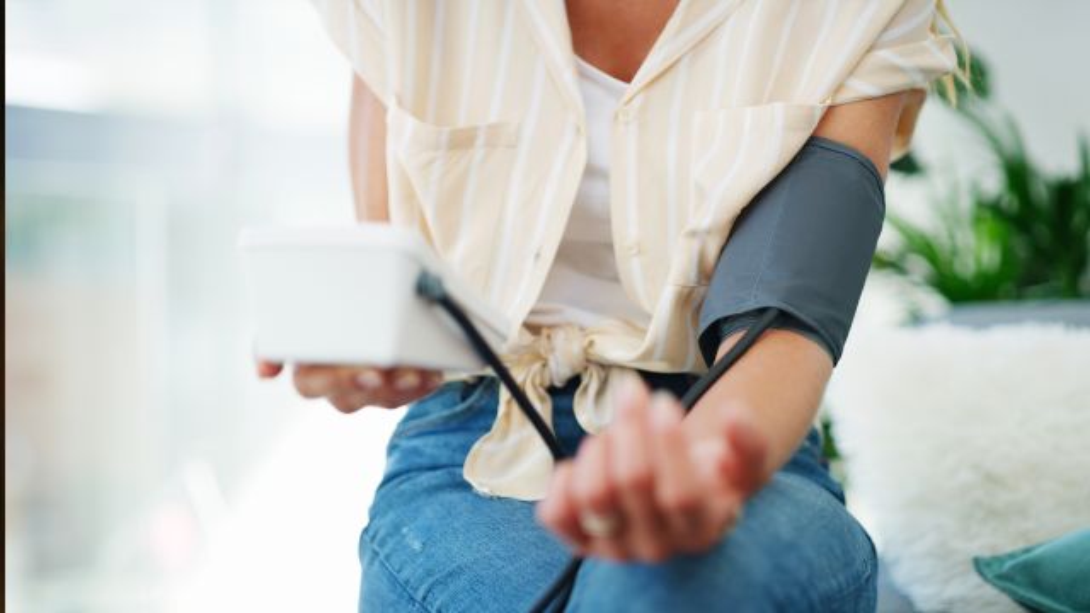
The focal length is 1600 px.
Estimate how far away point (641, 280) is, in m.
1.211
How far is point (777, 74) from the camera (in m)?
1.190
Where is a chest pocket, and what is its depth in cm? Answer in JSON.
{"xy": [455, 184], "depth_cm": 124.9}
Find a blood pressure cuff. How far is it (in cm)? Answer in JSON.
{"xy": [799, 251], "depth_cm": 106.5}
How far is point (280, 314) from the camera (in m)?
0.901
